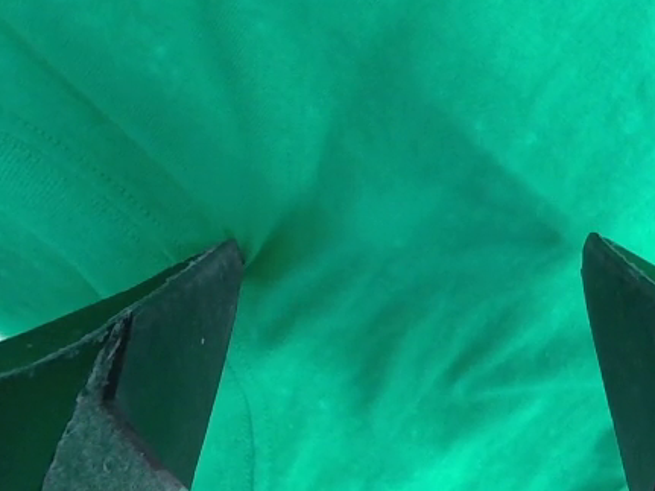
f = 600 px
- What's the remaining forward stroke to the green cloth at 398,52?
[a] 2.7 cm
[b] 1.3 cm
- [a]
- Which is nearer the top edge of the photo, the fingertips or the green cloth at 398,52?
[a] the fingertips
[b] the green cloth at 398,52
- [b]
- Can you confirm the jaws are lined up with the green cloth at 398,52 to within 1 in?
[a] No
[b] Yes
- [a]
